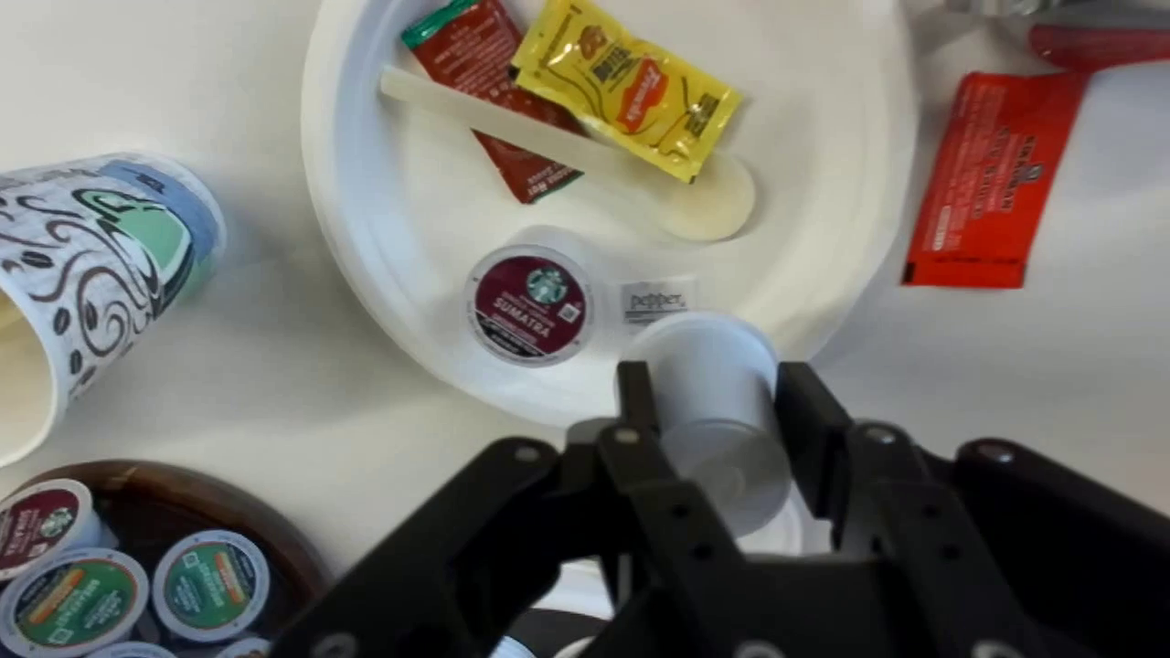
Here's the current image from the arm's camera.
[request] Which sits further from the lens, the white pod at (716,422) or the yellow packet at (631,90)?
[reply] the yellow packet
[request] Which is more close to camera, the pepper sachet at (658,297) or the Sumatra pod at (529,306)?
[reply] the Sumatra pod
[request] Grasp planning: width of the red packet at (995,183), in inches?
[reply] 1.9 inches
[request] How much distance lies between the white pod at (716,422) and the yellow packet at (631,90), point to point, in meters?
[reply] 0.143 meters
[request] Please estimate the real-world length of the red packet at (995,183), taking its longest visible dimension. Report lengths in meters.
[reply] 0.083 meters
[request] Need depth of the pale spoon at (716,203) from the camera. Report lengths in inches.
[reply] 10.3 inches
